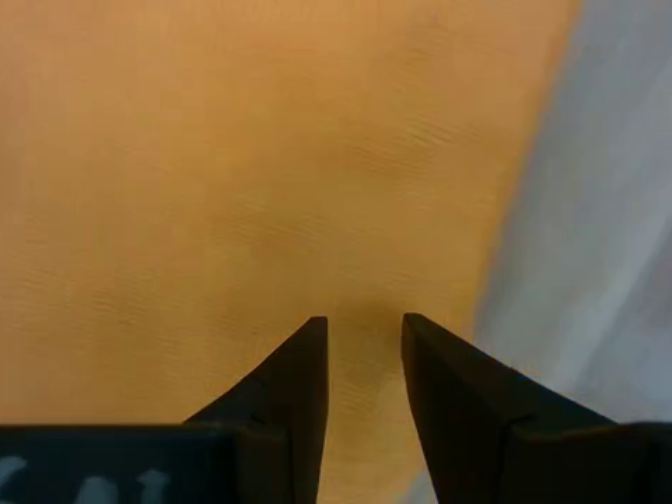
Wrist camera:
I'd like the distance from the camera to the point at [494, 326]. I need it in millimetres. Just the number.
127
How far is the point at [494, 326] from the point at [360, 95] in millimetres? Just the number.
72
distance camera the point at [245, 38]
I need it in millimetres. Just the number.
107
